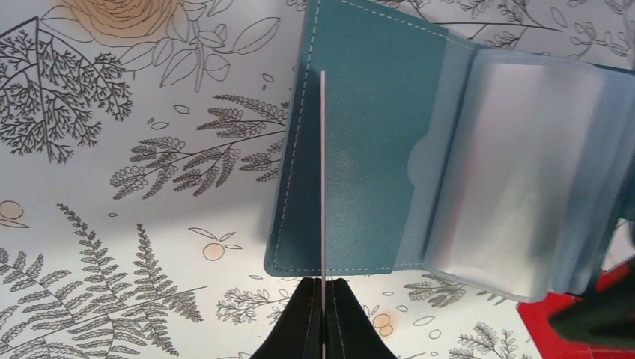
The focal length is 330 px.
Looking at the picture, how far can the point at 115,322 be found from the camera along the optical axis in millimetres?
133

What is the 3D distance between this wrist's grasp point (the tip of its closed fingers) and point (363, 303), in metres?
0.067

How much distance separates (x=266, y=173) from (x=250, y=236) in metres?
0.028

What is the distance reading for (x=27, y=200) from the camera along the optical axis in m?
0.117

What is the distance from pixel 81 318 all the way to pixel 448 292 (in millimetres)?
165

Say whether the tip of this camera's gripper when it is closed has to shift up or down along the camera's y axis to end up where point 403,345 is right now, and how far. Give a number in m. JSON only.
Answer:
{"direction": "down", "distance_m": 0.050}

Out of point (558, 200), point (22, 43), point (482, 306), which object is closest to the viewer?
point (22, 43)

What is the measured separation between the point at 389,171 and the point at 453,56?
55mm

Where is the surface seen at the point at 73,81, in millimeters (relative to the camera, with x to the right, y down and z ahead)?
(-86, -34, 112)

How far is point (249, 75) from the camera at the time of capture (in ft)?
0.403

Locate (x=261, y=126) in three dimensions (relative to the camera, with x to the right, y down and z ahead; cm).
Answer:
(-2.2, -2.0, 12.8)

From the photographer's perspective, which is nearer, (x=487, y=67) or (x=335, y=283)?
(x=335, y=283)

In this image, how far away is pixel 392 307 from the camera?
15.7 cm

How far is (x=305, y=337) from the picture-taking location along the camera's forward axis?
0.198 ft

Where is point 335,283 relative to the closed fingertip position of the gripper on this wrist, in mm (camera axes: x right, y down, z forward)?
(3, -7, -10)

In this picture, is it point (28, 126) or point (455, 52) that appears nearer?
point (28, 126)

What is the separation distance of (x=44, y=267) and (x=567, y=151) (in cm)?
20.8

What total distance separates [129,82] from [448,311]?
17.6 centimetres

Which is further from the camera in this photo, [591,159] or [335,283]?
[591,159]

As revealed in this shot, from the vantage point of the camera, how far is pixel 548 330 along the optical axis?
180 millimetres

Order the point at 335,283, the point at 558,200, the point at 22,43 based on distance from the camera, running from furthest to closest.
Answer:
1. the point at 558,200
2. the point at 22,43
3. the point at 335,283

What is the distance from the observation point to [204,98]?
121 mm

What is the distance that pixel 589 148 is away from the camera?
0.128 m

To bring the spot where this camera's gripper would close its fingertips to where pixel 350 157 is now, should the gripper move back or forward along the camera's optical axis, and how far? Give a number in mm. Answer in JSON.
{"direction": "forward", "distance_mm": 34}

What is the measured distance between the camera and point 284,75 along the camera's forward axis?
12.5cm

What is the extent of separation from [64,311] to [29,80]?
89mm

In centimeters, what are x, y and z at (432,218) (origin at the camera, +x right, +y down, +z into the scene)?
(5.2, 1.8, 14.8)
